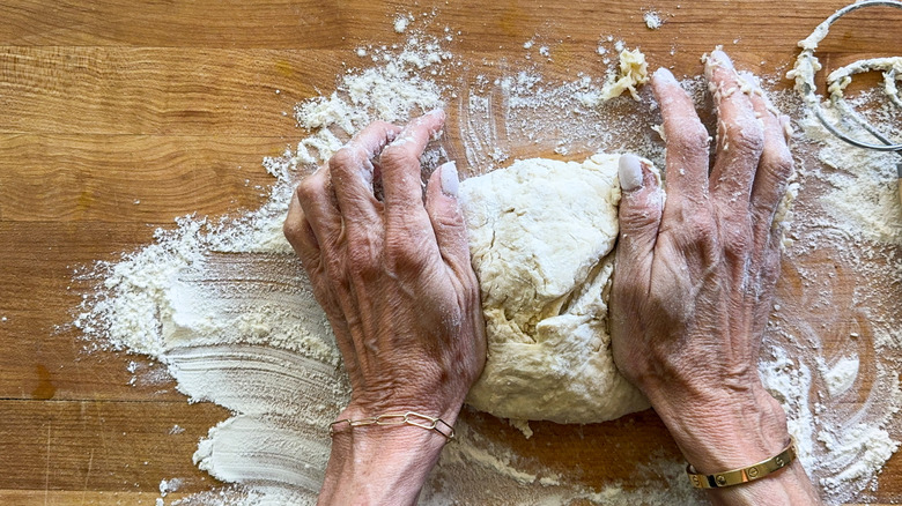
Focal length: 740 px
Of the two objects, the bread dough at <548, 290> and the gold chain bracelet at <400, 421>, the larger is the bread dough.
The gold chain bracelet at <400, 421> is at a depth of 39.5 centimetres.
The z-distance from the camera to the bread dough at <548, 290> is 38.5 centimetres.
